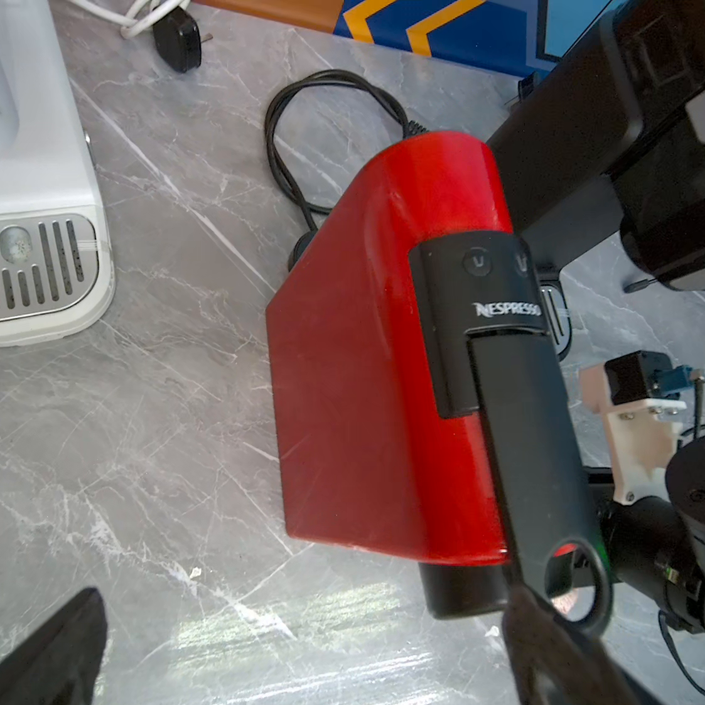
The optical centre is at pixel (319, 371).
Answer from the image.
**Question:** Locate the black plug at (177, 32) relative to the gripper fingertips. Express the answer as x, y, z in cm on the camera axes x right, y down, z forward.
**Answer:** (-11.3, -32.5, 27.1)

